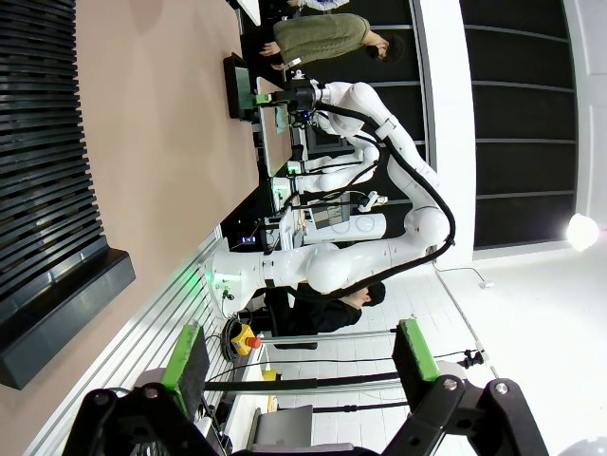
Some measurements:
Q: Which is further off, the spot at pixel [224, 16] or the spot at pixel [18, 336]?
A: spot at pixel [224, 16]
Q: What distance separates the spot at pixel [416, 80] from the camera? In meters, please. Digits only.
A: 4.37
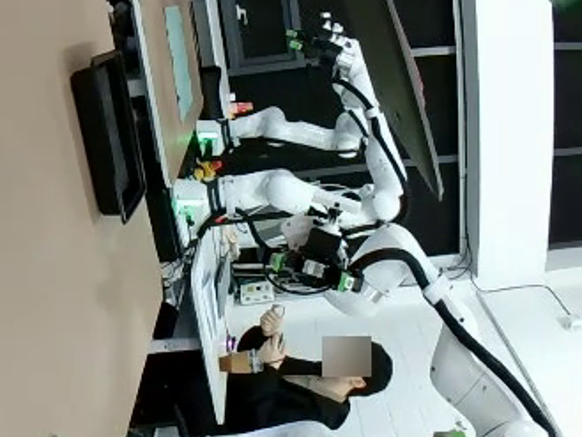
Q: Which is further off, the spot at pixel [482, 377] or the spot at pixel [455, 160]?
A: spot at pixel [455, 160]
Q: What distance separates the spot at pixel [257, 101] from the camera? In meters, please. Digits only.
A: 4.78
